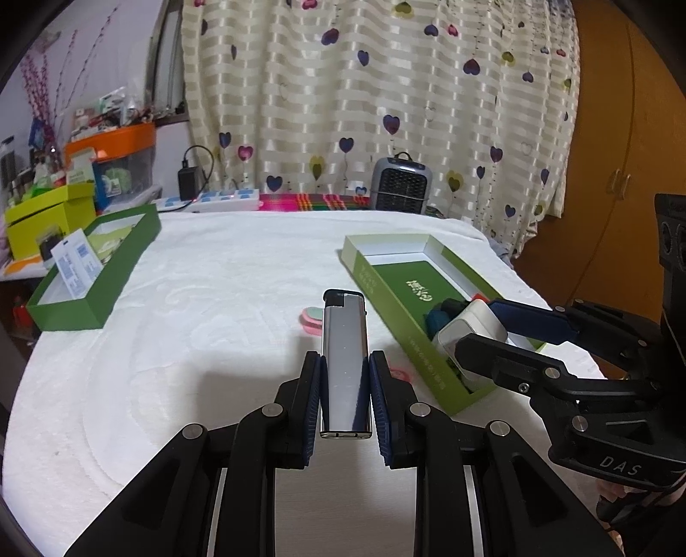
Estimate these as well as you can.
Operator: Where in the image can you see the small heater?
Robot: (x=401, y=184)
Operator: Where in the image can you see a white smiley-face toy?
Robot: white smiley-face toy not visible
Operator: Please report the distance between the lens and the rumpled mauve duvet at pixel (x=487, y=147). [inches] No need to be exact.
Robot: not in this picture
